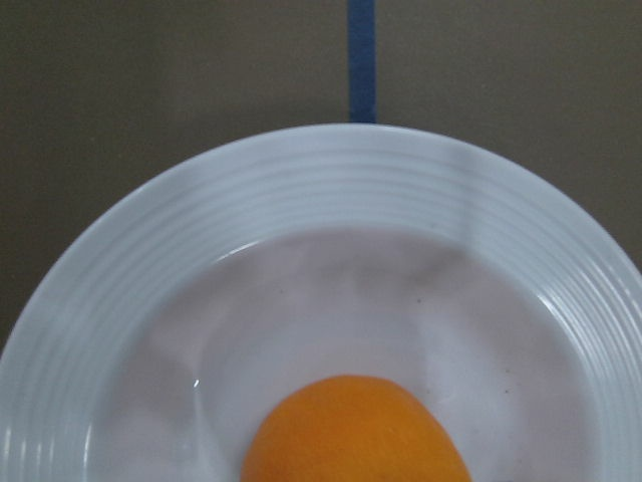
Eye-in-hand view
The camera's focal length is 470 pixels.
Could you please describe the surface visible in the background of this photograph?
It is a plain, dull brownish-grey surface with a narrow strip running across it.
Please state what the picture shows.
The picture shows a rounded orange object, resembling a fruit, on a pale round plate with a ridged rim.
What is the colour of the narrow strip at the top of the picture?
Dark blue
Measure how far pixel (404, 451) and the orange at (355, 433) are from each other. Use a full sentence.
Pixel (404, 451) and the orange at (355, 433) sit about 0.014 meters from each other.
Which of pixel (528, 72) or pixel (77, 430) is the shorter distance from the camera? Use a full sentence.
Comparing pixel (528, 72) and pixel (77, 430), the smaller distance from the camera belongs to pixel (77, 430).
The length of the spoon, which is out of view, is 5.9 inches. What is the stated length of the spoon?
5.9 inches
